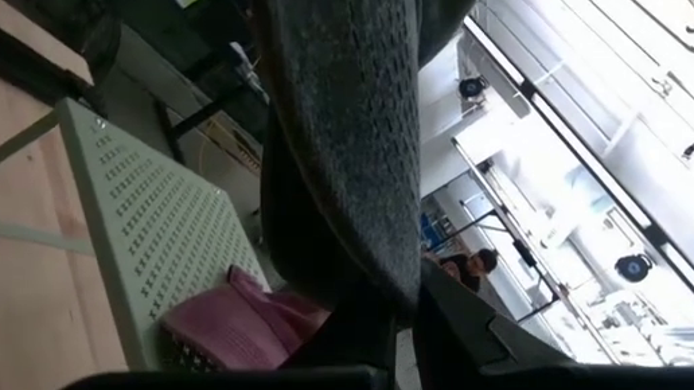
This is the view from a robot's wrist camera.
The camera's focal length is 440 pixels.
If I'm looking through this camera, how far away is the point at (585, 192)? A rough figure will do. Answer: 3670 millimetres
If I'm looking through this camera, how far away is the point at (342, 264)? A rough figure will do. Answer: 98 millimetres
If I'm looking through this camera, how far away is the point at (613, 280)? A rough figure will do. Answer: 3796 millimetres
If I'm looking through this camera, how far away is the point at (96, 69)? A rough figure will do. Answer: 2129 millimetres
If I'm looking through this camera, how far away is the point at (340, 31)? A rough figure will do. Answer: 75 millimetres
